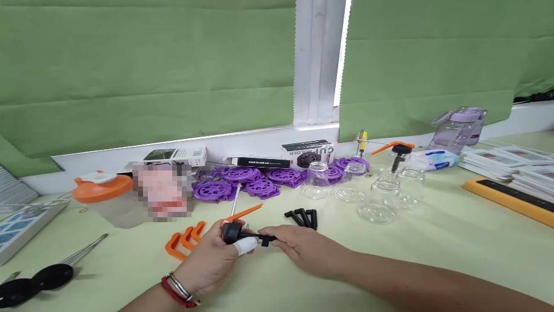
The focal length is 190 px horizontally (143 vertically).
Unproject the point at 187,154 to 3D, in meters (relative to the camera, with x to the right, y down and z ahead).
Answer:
(-0.234, -0.003, 0.502)

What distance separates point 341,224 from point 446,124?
0.592 metres

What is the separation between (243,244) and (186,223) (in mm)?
208

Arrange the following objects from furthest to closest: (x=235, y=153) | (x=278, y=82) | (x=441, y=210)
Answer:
1. (x=235, y=153)
2. (x=278, y=82)
3. (x=441, y=210)

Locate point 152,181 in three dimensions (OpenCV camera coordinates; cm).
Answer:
(-27.7, 7.6, 42.1)

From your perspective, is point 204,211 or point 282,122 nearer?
point 204,211

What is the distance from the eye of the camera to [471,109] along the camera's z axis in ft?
1.977

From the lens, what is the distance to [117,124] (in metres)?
0.481

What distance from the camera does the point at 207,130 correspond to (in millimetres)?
564

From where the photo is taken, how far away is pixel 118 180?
0.362m

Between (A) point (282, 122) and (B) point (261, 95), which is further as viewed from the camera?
(A) point (282, 122)

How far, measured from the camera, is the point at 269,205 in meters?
0.449

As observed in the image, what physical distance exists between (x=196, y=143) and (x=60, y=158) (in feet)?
1.174

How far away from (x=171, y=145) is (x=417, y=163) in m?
0.692

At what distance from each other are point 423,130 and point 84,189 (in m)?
0.989

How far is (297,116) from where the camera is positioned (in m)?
0.672

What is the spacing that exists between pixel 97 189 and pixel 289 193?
1.309ft

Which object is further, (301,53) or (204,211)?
(301,53)

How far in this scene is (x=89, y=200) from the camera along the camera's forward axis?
1.122ft

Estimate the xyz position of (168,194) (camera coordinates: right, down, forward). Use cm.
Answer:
(-24.2, 11.4, 41.9)

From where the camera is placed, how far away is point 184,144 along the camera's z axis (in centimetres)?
54.6

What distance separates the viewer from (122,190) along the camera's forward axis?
36.8cm

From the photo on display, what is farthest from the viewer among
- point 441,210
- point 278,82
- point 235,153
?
point 235,153
